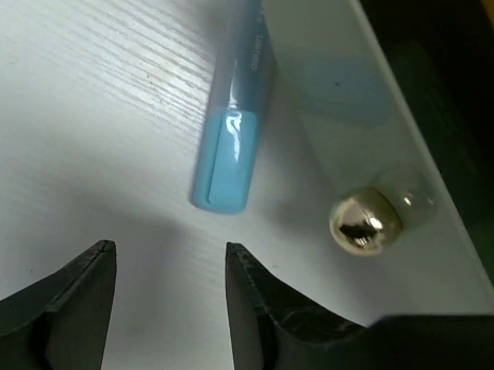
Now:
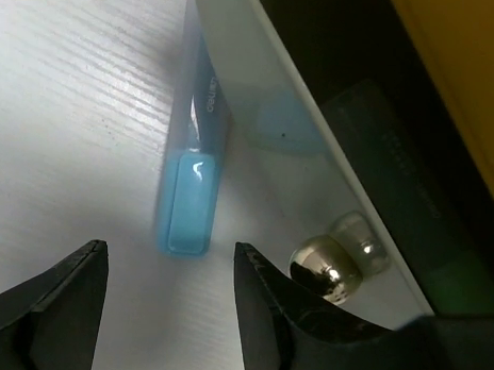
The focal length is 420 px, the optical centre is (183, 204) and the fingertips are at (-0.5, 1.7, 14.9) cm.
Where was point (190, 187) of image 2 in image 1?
[231, 145]
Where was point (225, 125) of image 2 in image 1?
[268, 83]
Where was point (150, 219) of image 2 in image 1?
[190, 176]
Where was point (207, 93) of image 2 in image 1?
[251, 51]
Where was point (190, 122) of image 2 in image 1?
[233, 81]
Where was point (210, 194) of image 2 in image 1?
[250, 151]
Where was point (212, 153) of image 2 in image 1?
[254, 111]
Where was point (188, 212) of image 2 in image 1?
[229, 169]
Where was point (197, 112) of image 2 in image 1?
[240, 70]
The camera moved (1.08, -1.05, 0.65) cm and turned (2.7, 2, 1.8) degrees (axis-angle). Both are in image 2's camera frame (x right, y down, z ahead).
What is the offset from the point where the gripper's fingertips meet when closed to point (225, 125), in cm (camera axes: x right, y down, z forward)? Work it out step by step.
In image 1: (268, 83)
Lens distortion: small
With the camera's turn undone = (268, 83) rotated by (-2.7, -2, -1.8) degrees = (248, 103)
Disparity in x = 248 - 225 = 23 px
Pixels from centre = 248 - 183 = 65 px
Depth = (focal length * move right - pixels from centre * move ahead) / disparity = (420 * 1.08 - 65 * 0.65) / 23 = (453.6 - 42.25) / 23 = 411.35 / 23 = 17.9 cm
Right of the camera = (x - centre x) * depth / focal length = (225 - 183) * 17.9 / 420 = 1.8 cm
Down from the camera = (y - centre y) * depth / focal length = (125 - 204) * 17.9 / 420 = -3.4 cm
Offset = (right, down, depth) - fingertips = (1.8, -3.4, 17.9) - (-0.5, 1.7, 14.9) = (2.3, -5.1, 3.0) cm
Is that point where the fingertips would close? no
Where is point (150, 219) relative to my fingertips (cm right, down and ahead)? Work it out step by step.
In image 1: (190, 176)
Lens distortion: small
With the camera's turn undone = (190, 176) rotated by (-2.7, -2, -1.8) degrees = (175, 196)
Disparity in x = 175 - 150 = 25 px
Pixels from centre = 175 - 183 = -8 px
Depth = (focal length * move right - pixels from centre * move ahead) / disparity = (420 * 1.08 - (-8) * 0.65) / 25 = (453.6 - (-5.2)) / 25 = 458.8 / 25 = 18.4 cm
Right of the camera = (x - centre x) * depth / focal length = (150 - 183) * 18.4 / 420 = -1.4 cm
Down from the camera = (y - centre y) * depth / focal length = (219 - 204) * 18.4 / 420 = 0.7 cm
Offset = (right, down, depth) - fingertips = (-1.4, 0.7, 18.4) - (-0.5, 1.7, 14.9) = (-0.9, -1.0, 3.5) cm
Is that point where the fingertips would close? no
